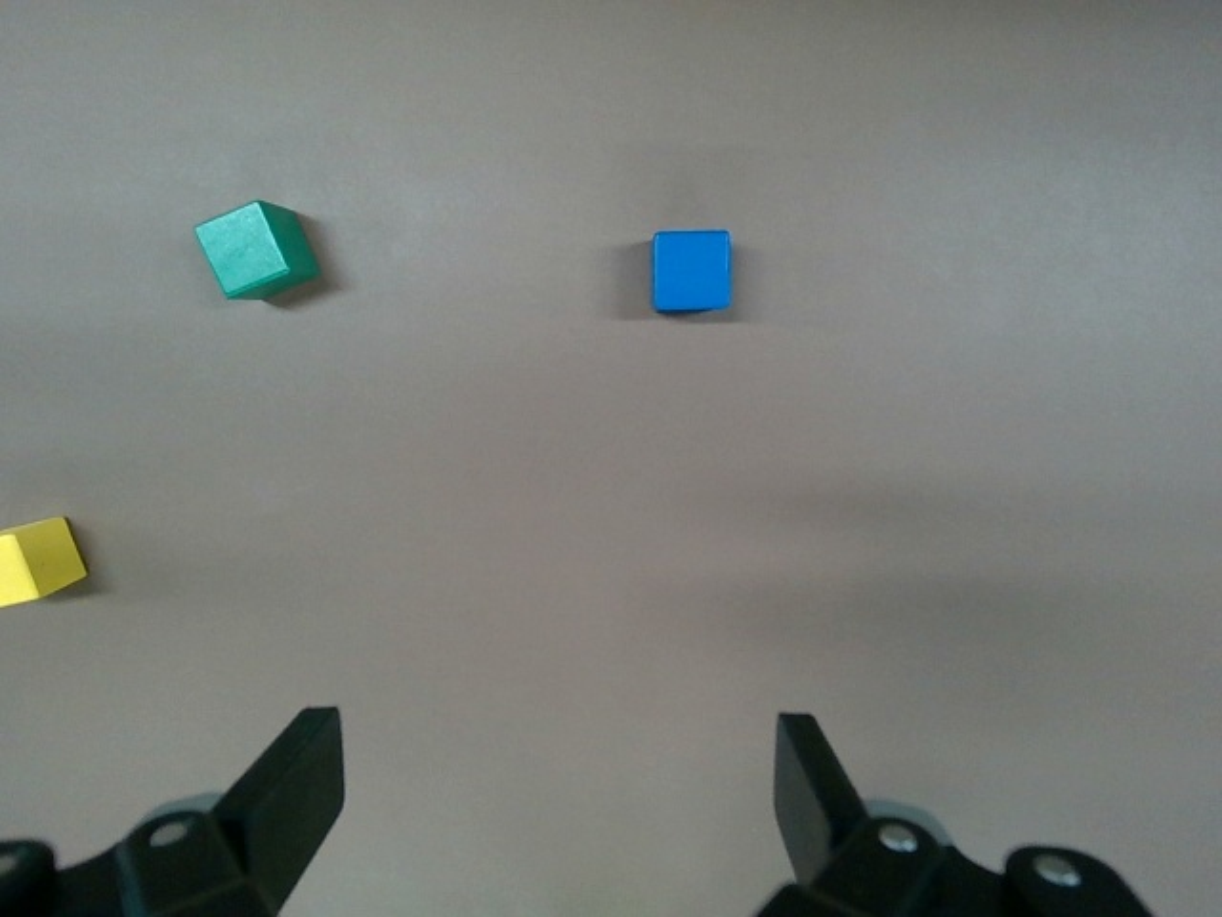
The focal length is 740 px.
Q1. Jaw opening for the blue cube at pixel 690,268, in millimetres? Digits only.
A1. 53

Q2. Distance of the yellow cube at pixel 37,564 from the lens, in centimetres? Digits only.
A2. 52.9

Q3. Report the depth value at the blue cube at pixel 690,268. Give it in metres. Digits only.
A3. 0.480

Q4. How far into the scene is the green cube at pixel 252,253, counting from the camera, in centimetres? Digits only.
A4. 47.6

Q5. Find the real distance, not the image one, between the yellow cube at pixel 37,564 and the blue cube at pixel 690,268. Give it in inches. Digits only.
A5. 20.1

